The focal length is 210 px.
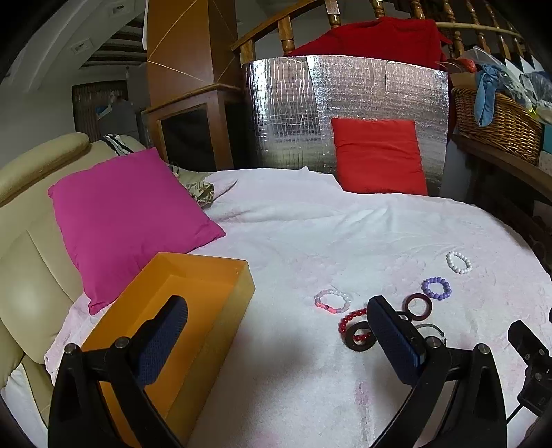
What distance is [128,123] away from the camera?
9.562ft

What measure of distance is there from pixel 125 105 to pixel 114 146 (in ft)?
12.095

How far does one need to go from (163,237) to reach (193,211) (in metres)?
0.114

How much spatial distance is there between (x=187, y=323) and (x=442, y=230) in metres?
0.611

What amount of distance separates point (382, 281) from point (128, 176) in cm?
61.1

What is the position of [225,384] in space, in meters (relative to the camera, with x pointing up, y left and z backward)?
(-0.182, 0.061, -0.211)

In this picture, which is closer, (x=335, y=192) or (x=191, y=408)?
(x=191, y=408)

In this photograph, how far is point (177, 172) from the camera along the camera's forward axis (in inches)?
28.87

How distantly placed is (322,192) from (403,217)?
25.0 centimetres

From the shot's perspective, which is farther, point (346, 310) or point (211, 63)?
point (211, 63)

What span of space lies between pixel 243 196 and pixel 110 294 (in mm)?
450

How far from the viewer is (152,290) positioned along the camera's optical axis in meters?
0.350

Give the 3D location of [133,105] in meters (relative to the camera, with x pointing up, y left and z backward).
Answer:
(2.610, 2.831, -2.910)

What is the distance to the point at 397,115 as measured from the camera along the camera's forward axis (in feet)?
2.455

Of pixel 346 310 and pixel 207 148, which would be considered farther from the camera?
pixel 207 148

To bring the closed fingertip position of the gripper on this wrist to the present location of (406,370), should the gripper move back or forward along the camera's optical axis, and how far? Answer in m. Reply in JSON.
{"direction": "back", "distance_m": 0.072}

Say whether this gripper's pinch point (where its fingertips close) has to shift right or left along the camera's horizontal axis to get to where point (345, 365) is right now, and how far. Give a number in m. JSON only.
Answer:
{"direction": "right", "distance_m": 0.087}

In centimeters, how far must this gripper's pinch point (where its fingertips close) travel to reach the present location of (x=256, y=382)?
16.5

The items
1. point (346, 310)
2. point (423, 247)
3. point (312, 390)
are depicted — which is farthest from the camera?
point (423, 247)

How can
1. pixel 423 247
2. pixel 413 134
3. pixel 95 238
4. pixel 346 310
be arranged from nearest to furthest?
1. pixel 346 310
2. pixel 95 238
3. pixel 423 247
4. pixel 413 134

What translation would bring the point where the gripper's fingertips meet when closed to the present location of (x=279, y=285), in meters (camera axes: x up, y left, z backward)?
(-0.048, -0.007, -0.225)

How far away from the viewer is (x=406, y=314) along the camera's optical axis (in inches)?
10.13

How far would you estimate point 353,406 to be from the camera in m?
0.169

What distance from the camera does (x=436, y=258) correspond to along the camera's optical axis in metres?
0.345

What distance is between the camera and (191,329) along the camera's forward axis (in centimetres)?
28.4

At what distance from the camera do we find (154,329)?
73 millimetres

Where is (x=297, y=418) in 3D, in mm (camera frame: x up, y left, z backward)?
(-199, -24, -168)
